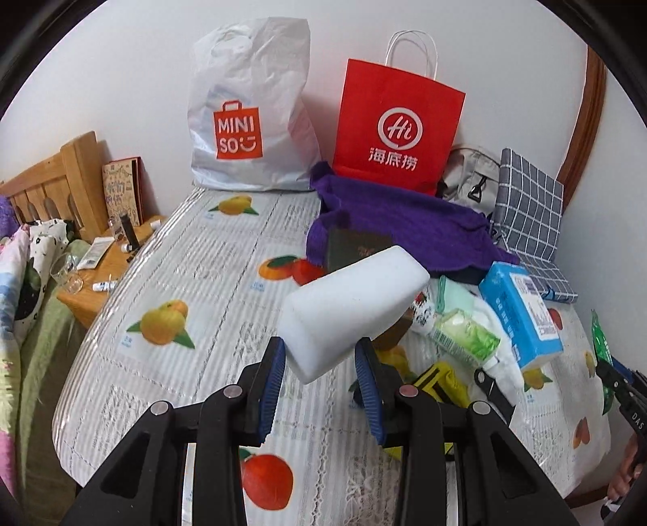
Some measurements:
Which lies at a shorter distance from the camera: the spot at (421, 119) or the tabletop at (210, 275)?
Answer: tabletop at (210, 275)
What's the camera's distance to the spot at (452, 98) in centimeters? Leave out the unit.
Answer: 31.6
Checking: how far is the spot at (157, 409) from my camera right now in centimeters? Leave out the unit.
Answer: 6.0
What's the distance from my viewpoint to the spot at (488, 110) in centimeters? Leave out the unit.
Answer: 39.6
